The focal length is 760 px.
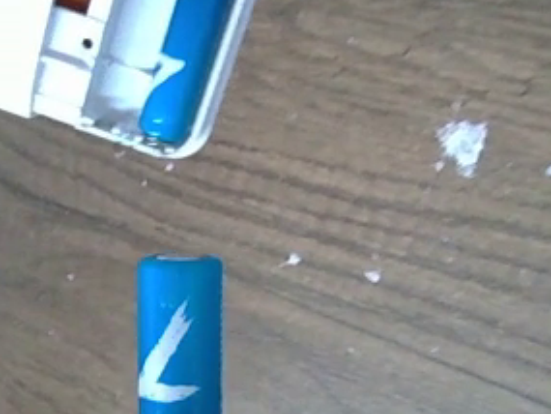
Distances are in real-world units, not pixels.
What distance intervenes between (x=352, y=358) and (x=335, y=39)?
4.89 inches

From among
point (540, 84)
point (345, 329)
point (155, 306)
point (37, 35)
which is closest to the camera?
point (155, 306)

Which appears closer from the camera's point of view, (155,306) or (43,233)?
(155,306)

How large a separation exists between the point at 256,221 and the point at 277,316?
0.040 metres

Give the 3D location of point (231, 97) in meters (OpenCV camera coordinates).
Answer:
(-0.019, -0.045, 0.317)

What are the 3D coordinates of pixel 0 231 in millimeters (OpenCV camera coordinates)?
(-135, 12, 362)

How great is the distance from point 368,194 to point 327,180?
0.056ft

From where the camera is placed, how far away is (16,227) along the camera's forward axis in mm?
358

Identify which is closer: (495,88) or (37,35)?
(37,35)

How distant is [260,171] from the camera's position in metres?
0.312

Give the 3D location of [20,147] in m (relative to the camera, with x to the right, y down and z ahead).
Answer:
(-0.123, -0.029, 0.357)

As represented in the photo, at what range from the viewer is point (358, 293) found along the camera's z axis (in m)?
0.297

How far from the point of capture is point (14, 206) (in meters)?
0.359

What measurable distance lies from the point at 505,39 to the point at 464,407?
133 mm

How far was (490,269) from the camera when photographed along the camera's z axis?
279 millimetres

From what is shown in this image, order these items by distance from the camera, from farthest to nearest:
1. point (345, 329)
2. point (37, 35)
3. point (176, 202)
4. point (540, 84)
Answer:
1. point (176, 202)
2. point (345, 329)
3. point (540, 84)
4. point (37, 35)

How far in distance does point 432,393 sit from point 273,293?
0.240ft

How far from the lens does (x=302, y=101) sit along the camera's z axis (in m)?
0.306

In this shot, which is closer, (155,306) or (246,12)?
(155,306)

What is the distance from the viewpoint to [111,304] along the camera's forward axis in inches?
13.29

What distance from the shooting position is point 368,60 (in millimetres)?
297

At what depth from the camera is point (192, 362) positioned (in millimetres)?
84

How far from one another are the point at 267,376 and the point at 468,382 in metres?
0.080
